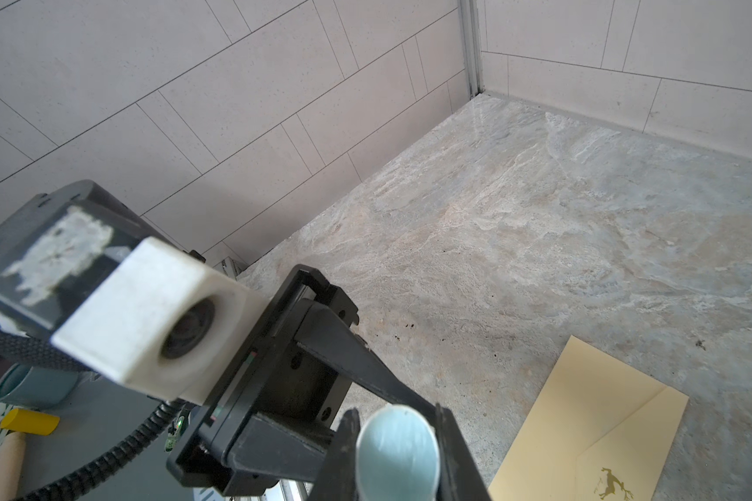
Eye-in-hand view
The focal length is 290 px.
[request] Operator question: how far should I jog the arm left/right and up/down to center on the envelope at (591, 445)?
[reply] 19.4 centimetres to the right and 19.8 centimetres down
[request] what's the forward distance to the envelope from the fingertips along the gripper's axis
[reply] ~12.0 centimetres
